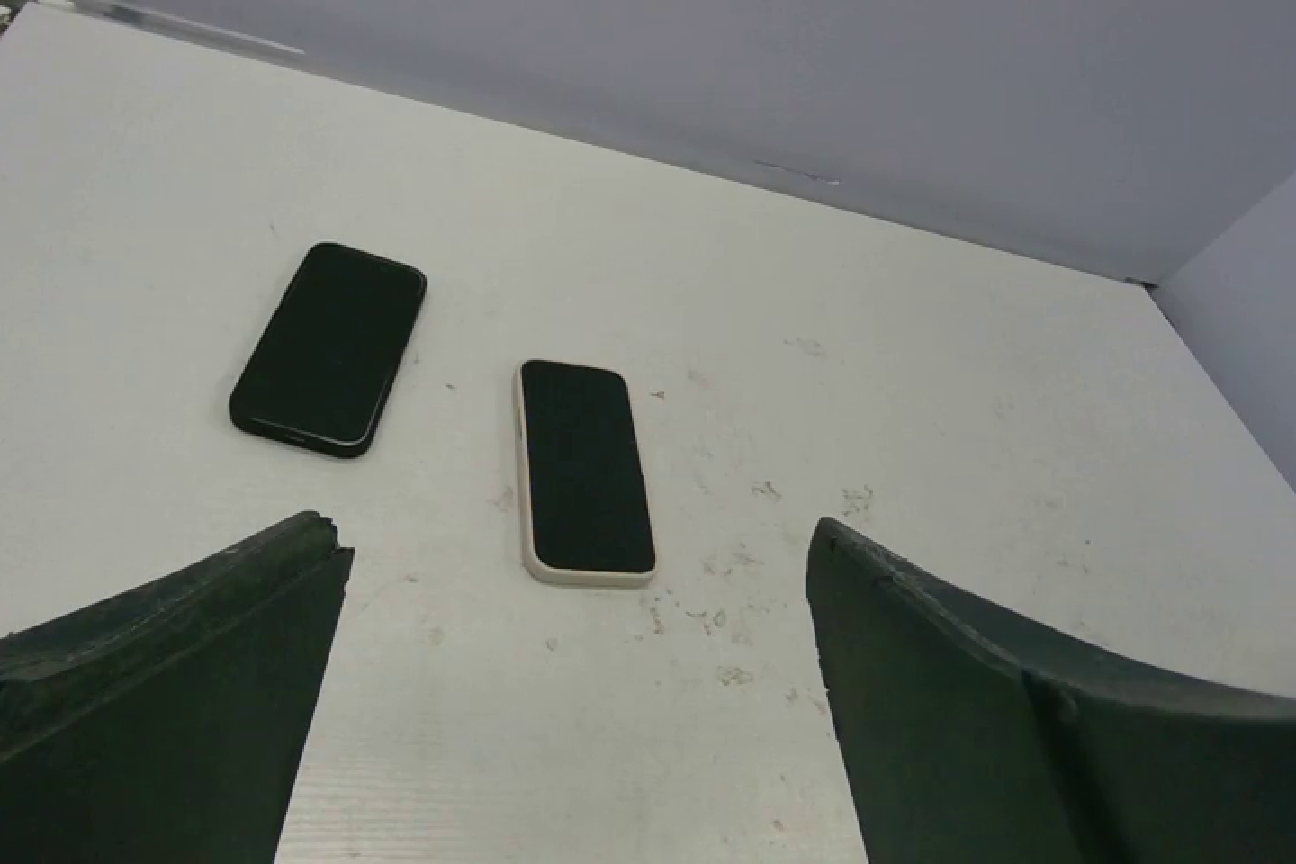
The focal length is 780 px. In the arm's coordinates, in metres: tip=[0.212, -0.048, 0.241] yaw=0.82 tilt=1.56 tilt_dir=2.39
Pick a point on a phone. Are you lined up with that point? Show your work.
Phone: at (315, 382)
Going straight down, the gripper lands at: (396, 815)
Error right in the image ≈ -0.082 m
Error up in the image ≈ 0.209 m
Image right, in the arm's axes = (cos(yaw), sin(yaw)) = (cos(0.82), sin(0.82)) = (0.682, 0.731)
Image up, in the arm's axes = (-sin(yaw), cos(yaw)) = (-0.731, 0.682)
Move = error right × image right + error up × image up = -0.082 × (0.682, 0.731) + 0.209 × (-0.731, 0.682) = (-0.209, 0.083) m
Target = tip + move = (0.212, -0.048) + (-0.209, 0.083) = (0.003, 0.035) m
Length of the move = √((-0.209)² + 0.083²) = 0.225 m
Lined up (within 0.02 m)? 0.225 ≥ 0.02, so no
